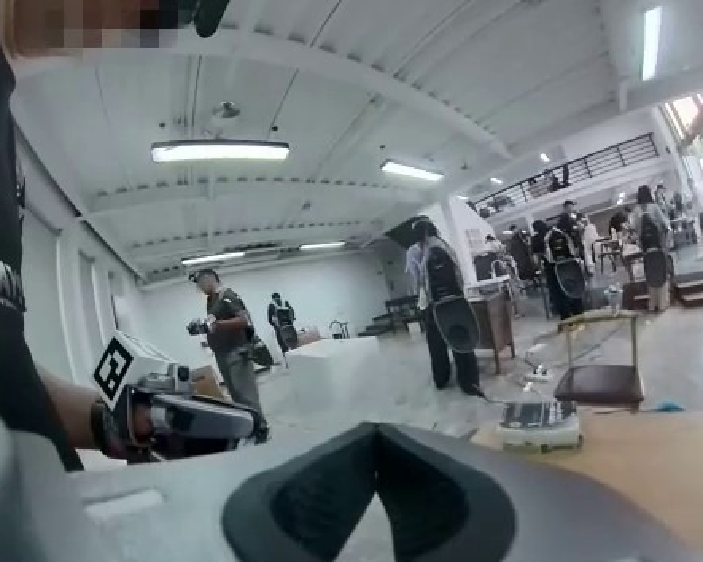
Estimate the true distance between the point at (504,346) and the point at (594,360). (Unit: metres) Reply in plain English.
Straight-line distance, the point at (504,346) to the point at (594,360): 0.9 meters.

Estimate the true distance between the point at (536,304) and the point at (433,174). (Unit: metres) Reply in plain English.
Straight-line distance, the point at (536,304) to the point at (433,174): 2.8 meters.

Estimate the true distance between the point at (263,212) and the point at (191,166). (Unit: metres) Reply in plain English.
Straight-line distance, the point at (263,212) to the point at (191,166): 1.7 meters.

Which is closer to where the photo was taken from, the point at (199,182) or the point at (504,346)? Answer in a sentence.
In this photo, of the point at (199,182) and the point at (504,346), the one closer to the camera is the point at (504,346).

